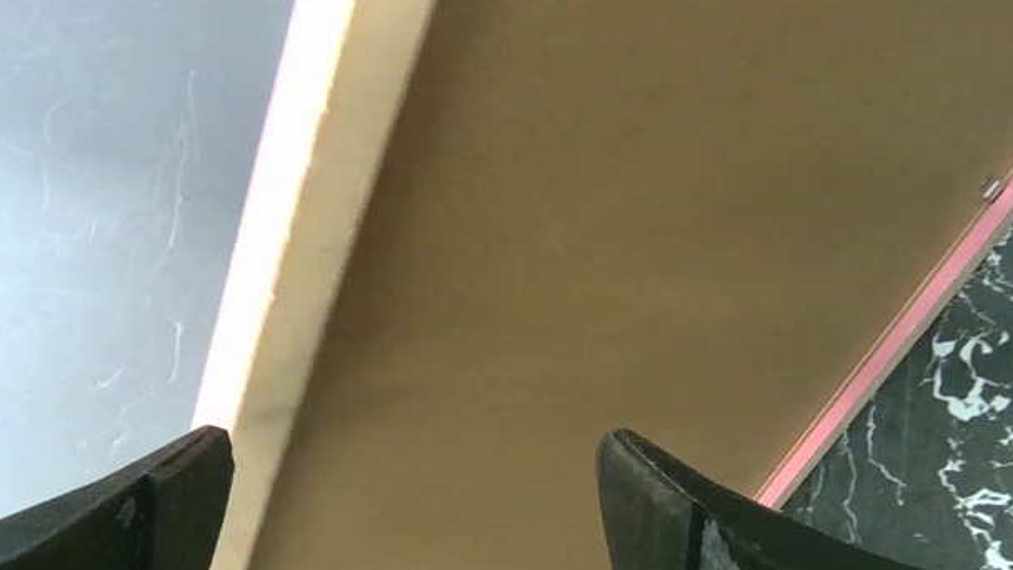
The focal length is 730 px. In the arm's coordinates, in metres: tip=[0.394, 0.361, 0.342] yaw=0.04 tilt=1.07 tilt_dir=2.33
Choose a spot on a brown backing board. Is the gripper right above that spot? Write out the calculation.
Brown backing board: at (708, 125)
Going straight down, the gripper lands at: (906, 330)
Gap right in the image ≈ 0.006 m (measured parallel to the ground, though from here the point appears left of the landing spot)
Gap up in the image ≈ 0.073 m
Image right, in the arm's axes = (cos(yaw), sin(yaw)) = (cos(0.04), sin(0.04)) = (0.999, 0.040)
Image up, in the arm's axes = (-sin(yaw), cos(yaw)) = (-0.040, 0.999)
Move = gap right × image right + gap up × image up = 0.006 × (0.999, 0.040) + 0.073 × (-0.040, 0.999) = (0.003, 0.073) m
Target = tip + move = (0.394, 0.361) + (0.003, 0.073) = (0.397, 0.434) m
Length of the move = √(0.003² + 0.073²) = 0.073 m
Lined up (within 0.02 m)? 0.073 ≥ 0.02, so no
